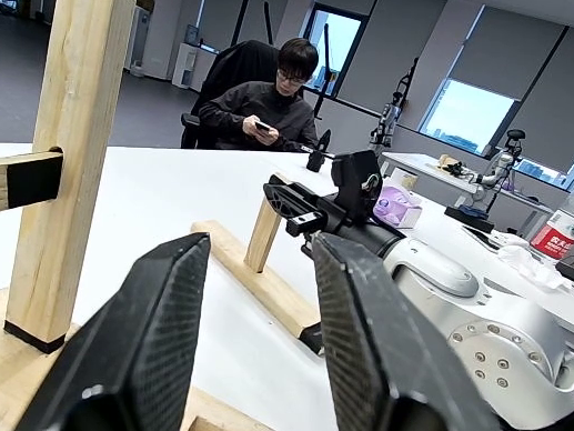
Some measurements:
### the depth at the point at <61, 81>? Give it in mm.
180

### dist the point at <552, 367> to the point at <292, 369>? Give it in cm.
19.1

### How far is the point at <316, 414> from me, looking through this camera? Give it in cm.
27.5

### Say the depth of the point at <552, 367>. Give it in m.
0.205

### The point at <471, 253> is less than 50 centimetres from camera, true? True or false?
false

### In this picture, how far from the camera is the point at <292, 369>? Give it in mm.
309

